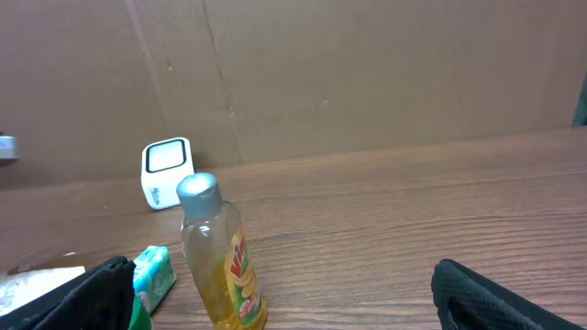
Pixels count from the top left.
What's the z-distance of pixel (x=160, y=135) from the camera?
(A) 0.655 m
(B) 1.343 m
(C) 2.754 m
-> A
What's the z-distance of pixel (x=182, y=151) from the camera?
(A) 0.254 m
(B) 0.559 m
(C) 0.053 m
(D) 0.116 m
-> B
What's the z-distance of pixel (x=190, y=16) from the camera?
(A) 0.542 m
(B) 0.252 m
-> A
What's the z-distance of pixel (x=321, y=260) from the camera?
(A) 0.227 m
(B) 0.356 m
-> B
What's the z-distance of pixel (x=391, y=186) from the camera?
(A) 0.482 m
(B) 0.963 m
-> A
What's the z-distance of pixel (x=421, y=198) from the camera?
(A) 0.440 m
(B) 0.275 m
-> A
